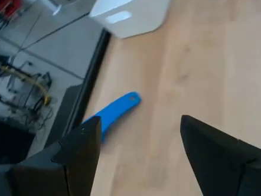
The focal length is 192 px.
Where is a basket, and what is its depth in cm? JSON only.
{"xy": [132, 7], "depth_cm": 33.6}
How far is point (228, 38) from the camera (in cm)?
26.4
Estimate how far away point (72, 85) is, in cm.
219.4
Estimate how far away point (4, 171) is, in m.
0.035
